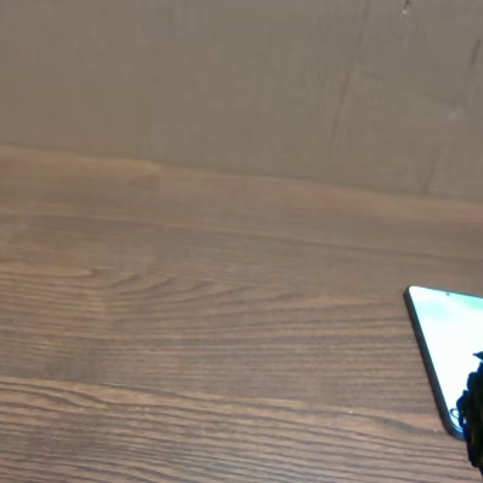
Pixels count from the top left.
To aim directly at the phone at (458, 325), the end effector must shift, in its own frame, down.
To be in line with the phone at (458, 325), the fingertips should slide 8.0 inches right.
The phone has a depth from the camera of 15.0 inches.
